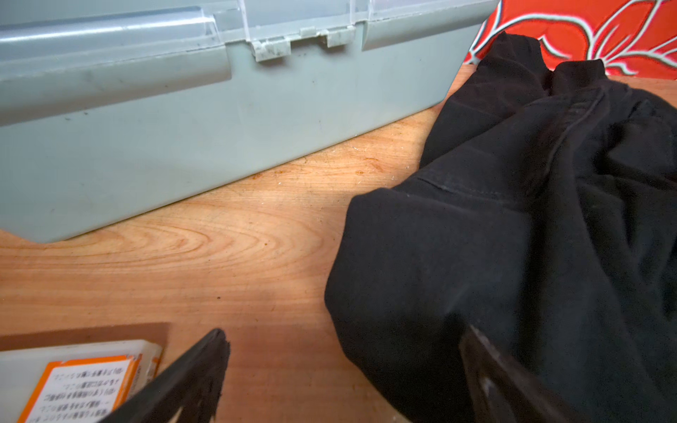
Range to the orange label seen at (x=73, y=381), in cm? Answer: 10.9 cm.
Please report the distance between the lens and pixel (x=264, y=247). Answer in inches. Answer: 6.8 in.
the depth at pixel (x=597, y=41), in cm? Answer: 39.5 cm.
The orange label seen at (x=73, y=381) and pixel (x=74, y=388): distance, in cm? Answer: 0.3 cm.
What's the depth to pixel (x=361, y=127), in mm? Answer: 242 mm.
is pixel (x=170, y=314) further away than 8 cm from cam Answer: Yes.
